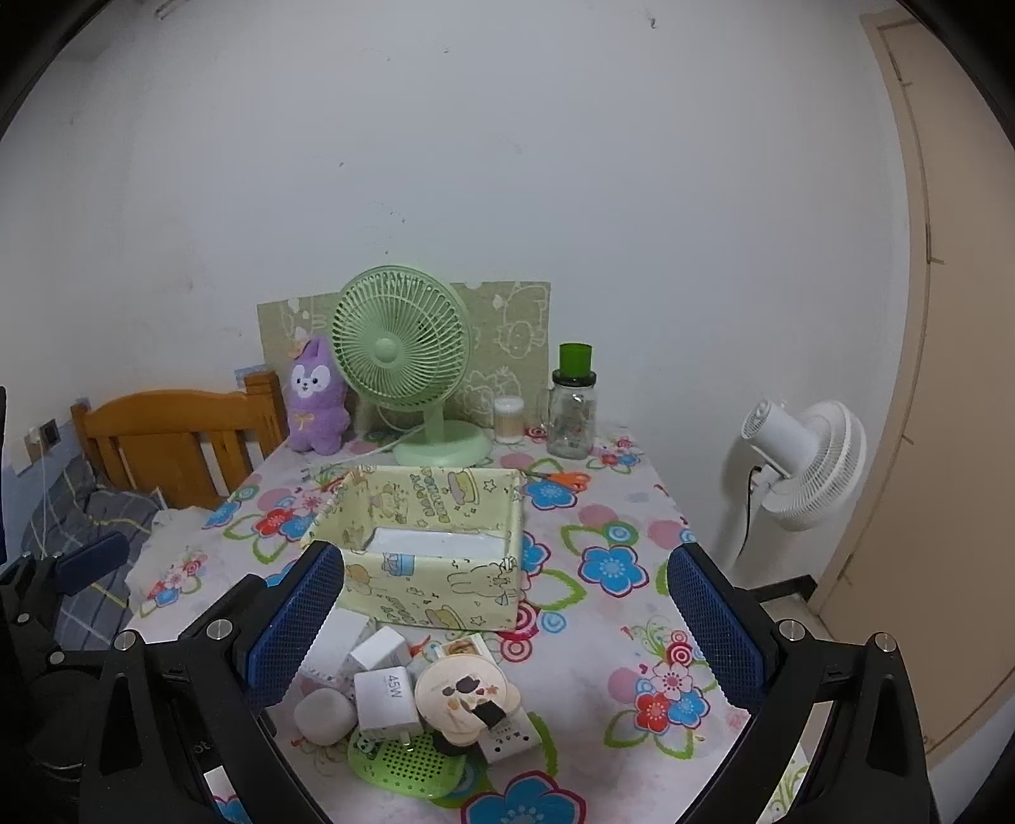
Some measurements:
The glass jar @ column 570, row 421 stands 13 cm high.
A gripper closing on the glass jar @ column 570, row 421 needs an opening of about 8 cm.
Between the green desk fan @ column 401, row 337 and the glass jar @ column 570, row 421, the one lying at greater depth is the glass jar.
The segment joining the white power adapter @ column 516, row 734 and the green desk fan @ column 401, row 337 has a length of 46 cm.
